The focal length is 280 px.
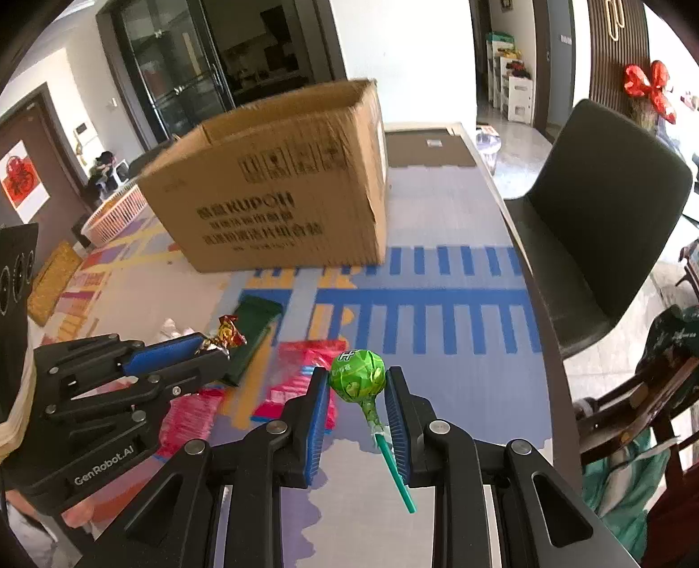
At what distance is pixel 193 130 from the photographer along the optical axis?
10.98 inches

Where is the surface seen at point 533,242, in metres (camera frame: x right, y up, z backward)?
(0.438, 0.105, -0.550)

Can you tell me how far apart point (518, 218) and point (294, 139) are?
25.65 inches

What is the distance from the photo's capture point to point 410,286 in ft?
0.79

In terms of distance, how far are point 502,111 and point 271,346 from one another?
3965mm

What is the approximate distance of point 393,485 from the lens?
0.14 metres

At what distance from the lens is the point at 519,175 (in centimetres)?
165.2

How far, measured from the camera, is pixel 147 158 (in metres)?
0.77

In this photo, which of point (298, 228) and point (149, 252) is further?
point (149, 252)

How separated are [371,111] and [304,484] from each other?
240 millimetres

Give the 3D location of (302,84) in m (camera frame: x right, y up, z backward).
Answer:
(-0.567, 2.391, -2.633)

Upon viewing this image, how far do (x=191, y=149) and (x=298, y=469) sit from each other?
1.200ft

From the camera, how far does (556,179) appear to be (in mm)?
493

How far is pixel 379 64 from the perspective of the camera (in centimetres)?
97.2

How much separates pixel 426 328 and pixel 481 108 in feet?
13.11

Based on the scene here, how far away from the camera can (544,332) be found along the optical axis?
18.1 centimetres

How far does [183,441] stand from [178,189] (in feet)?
0.71

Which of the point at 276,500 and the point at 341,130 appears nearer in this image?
the point at 276,500

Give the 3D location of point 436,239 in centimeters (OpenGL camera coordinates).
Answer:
(8.9, 4.6, -27.3)

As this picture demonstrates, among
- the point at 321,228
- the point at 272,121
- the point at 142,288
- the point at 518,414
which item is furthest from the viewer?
the point at 142,288

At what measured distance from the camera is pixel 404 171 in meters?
0.38

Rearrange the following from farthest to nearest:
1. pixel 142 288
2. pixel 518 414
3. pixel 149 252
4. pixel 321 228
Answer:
pixel 149 252
pixel 142 288
pixel 321 228
pixel 518 414

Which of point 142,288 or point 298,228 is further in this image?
point 142,288
